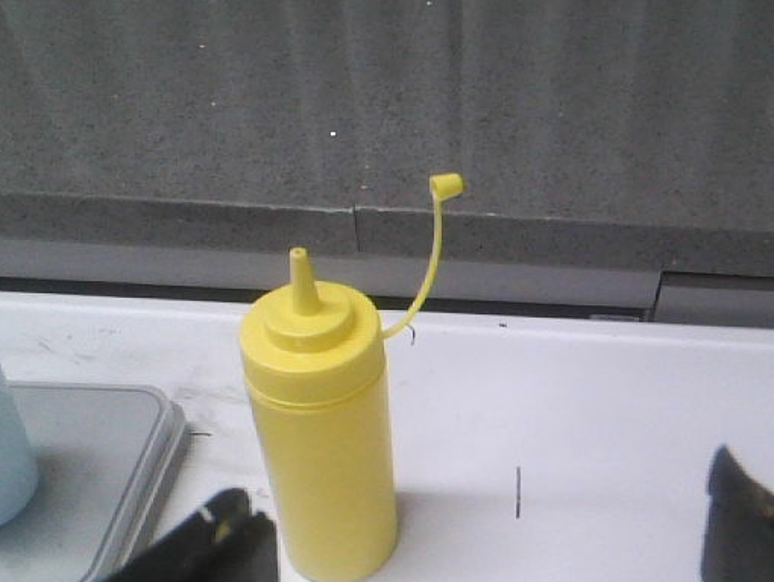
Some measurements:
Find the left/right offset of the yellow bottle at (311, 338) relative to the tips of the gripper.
0.068 meters to the left or so.

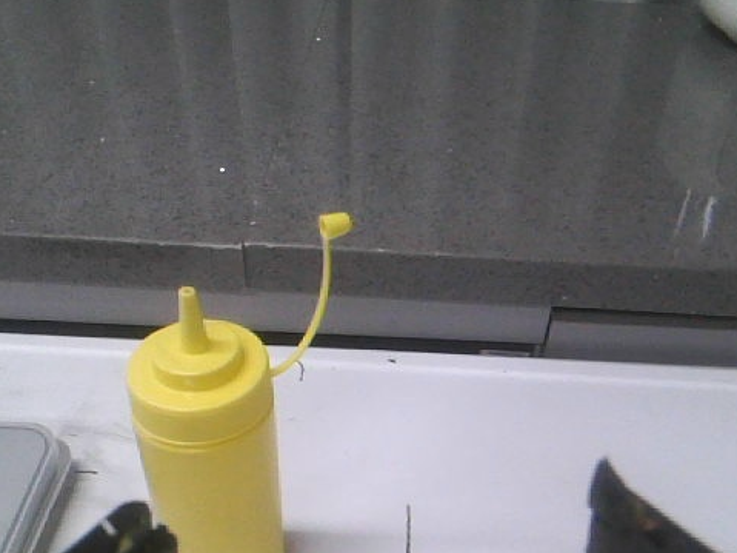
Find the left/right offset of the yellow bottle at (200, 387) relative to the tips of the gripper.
0.069 meters to the left or so.

